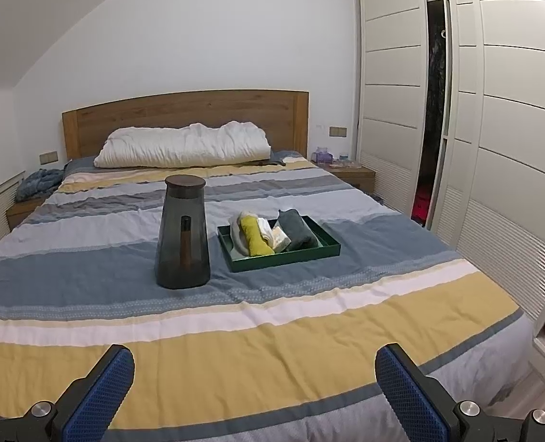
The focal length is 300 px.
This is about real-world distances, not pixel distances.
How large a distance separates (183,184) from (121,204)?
1.786 ft

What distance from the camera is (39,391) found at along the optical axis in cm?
31.1

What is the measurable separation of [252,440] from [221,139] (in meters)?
1.32

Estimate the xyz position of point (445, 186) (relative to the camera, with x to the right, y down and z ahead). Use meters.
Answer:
(0.891, -0.208, 1.347)

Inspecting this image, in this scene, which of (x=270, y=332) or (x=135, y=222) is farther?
(x=135, y=222)

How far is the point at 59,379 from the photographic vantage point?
0.34 meters

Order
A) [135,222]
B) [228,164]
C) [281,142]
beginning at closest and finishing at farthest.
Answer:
[135,222] < [228,164] < [281,142]

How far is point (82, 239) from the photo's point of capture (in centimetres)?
75.4

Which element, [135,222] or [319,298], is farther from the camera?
[135,222]

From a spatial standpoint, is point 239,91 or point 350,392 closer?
point 350,392

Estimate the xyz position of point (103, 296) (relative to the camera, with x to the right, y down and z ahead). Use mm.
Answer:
(-359, 153, 545)

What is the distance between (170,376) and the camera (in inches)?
15.45

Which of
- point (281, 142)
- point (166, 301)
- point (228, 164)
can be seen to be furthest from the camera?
point (281, 142)

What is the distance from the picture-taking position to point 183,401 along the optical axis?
356 millimetres

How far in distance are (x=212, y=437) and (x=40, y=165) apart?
198.0 cm

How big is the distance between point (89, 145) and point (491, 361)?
2.07 meters

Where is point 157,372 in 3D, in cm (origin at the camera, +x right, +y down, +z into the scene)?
(-17.8, 23.4, 39.6)

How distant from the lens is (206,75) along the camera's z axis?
1.67 m

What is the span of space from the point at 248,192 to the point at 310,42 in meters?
1.36

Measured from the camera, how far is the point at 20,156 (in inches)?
55.75

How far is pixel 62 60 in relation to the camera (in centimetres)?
132.0

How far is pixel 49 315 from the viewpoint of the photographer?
47.4cm

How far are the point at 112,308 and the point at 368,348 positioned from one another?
500mm
